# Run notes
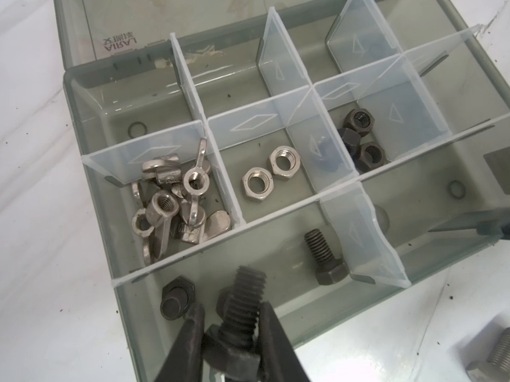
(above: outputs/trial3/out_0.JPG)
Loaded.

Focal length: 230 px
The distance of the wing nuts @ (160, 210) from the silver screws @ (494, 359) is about 0.25 metres.
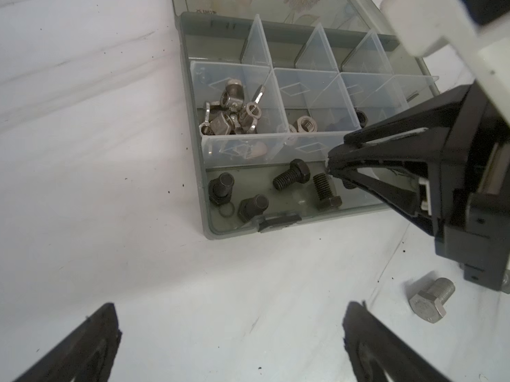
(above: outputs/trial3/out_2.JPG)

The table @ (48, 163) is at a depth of 0.17 metres.
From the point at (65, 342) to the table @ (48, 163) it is 0.17 metres.
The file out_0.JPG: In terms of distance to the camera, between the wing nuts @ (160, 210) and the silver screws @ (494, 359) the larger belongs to the silver screws.
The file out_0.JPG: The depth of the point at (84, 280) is 0.16 metres.
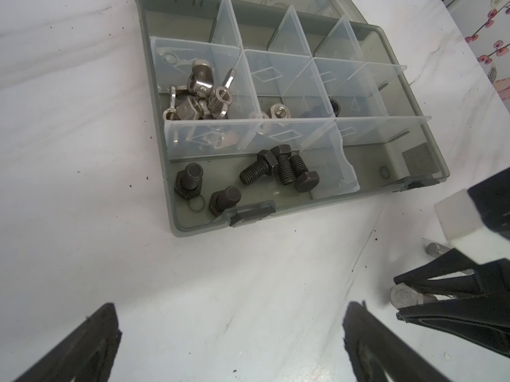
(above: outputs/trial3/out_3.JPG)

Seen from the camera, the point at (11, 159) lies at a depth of 0.15 metres.
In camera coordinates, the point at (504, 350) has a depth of 0.19 metres.
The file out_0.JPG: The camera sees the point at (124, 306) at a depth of 0.12 metres.
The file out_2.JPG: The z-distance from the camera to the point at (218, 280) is 0.20 metres.
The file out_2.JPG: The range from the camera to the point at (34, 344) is 0.14 metres.
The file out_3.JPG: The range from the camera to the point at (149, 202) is 0.18 metres.
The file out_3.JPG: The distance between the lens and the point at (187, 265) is 0.18 metres.
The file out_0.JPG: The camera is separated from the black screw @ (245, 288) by 0.10 metres.
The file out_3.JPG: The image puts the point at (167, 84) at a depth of 0.20 metres.
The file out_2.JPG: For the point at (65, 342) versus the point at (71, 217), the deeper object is the point at (71, 217).
